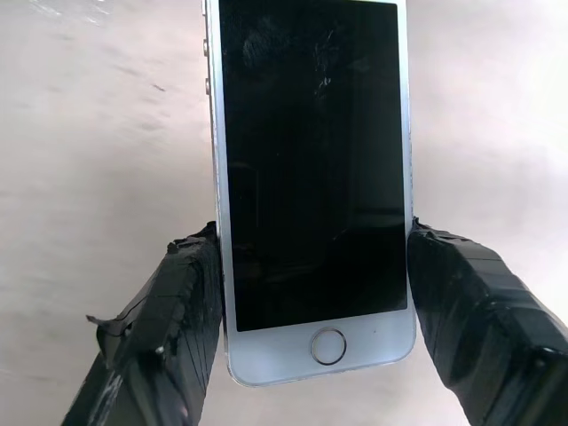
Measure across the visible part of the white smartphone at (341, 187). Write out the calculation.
Actual size ~ 5.2 cm
Endpoints: (218, 193), (411, 185)
Apparent size = sqrt((411 - 218)**2 + (193 - 185)**2) = 193 px
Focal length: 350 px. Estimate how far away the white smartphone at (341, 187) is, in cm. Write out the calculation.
Depth = focal length * actual size / apparent size = 350 * 5.2 / 193 = 9.4 cm
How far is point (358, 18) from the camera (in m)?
0.09
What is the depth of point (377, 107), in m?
0.09
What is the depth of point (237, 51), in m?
0.09
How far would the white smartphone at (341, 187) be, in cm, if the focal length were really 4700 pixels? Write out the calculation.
Depth = focal length * actual size / apparent size = 4700 * 5.2 / 193 = 126.6 cm
